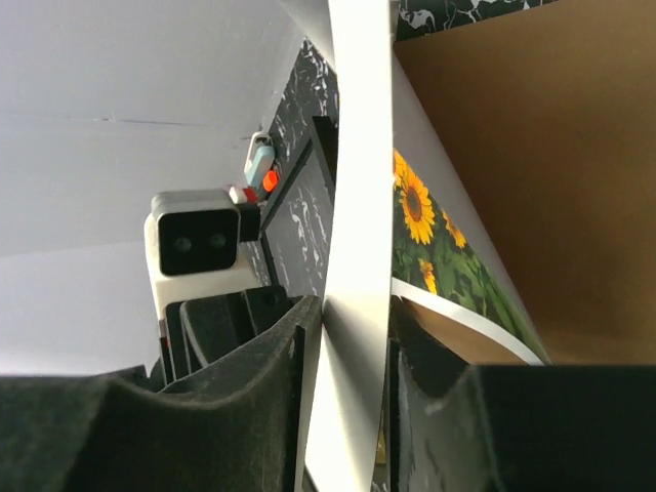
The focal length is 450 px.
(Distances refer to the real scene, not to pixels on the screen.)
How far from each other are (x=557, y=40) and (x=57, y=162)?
30.11 inches

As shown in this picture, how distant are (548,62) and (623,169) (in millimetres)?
90

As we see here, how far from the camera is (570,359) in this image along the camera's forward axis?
0.978 ft

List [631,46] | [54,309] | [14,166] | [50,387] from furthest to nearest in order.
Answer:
[54,309] → [14,166] → [631,46] → [50,387]

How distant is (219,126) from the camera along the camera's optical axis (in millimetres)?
782

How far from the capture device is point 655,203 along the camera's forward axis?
23.5cm

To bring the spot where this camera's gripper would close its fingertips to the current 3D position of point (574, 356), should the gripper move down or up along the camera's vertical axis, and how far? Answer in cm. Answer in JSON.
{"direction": "down", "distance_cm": 5.8}

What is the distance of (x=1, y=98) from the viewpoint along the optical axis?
2.052 ft

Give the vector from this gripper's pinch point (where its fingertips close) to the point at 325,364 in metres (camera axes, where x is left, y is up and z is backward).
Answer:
(0.007, -0.021, -0.002)

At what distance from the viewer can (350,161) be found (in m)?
0.14

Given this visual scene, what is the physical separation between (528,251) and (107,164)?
72.9 cm

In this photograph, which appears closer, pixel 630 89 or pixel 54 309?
pixel 630 89

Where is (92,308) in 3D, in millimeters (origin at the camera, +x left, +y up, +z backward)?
(489, -130, -975)

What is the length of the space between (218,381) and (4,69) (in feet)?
2.23

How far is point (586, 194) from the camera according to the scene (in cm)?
27.2

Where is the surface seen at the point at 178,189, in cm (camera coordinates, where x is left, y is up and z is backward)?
(29.7, 11.4, -92.7)

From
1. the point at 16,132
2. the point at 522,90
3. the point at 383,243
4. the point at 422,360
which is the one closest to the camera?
the point at 422,360

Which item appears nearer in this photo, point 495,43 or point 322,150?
point 495,43

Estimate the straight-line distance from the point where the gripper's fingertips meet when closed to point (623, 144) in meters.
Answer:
0.21

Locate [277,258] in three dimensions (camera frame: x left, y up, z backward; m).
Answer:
(0.091, -0.024, -0.831)

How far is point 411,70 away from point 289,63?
31.7 cm

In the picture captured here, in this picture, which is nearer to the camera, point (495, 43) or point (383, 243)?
point (383, 243)

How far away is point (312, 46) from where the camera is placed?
596 mm

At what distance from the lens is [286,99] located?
0.69 m

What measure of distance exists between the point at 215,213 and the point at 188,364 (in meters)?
0.08

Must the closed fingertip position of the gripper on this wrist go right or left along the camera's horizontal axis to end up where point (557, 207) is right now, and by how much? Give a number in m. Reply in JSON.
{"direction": "right", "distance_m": 0.151}

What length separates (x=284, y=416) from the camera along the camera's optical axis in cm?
8.8
